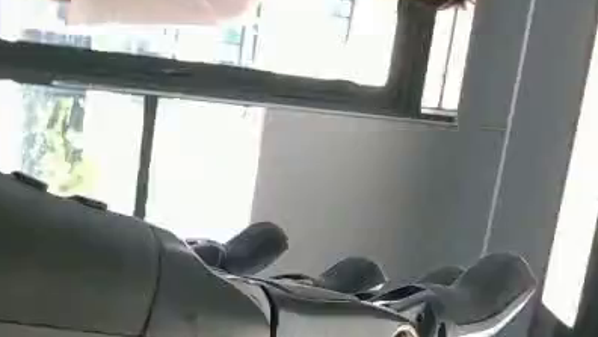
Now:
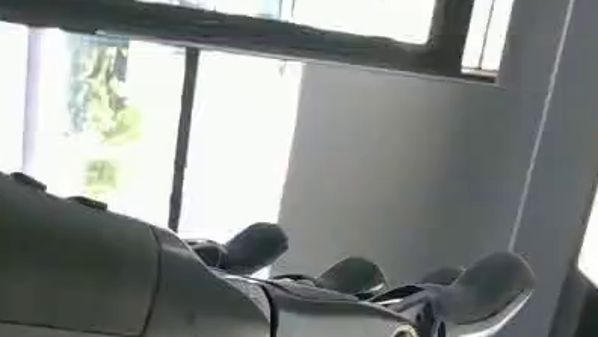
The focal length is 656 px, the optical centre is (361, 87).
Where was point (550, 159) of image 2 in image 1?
[511, 196]
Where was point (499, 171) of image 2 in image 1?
[461, 210]
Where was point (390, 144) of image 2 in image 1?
[352, 187]
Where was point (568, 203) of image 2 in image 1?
[531, 239]
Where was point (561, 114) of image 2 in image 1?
[519, 151]
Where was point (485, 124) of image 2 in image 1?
[446, 164]
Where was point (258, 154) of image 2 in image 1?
[220, 203]
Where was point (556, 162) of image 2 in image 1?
[517, 199]
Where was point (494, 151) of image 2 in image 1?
[456, 191]
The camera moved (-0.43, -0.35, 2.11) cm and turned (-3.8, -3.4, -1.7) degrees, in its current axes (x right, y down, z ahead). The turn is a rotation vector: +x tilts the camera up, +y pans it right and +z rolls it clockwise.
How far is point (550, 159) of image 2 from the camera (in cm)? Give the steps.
In image 1: (511, 196)
Lens distortion: small
Without the rotation = (511, 196) rotated by (3.8, 3.4, 1.7) degrees = (548, 158)
Parallax in x = 548 - 550 = -2 px, too small to triangulate
Depth ~ 335.4 cm
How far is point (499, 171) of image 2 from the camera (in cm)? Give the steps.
In image 1: (461, 210)
Lens distortion: small
Without the rotation = (461, 210) rotated by (3.8, 3.4, 1.7) degrees = (497, 170)
Parallax in x = 497 - 499 = -2 px, too small to triangulate
Depth ~ 344.0 cm
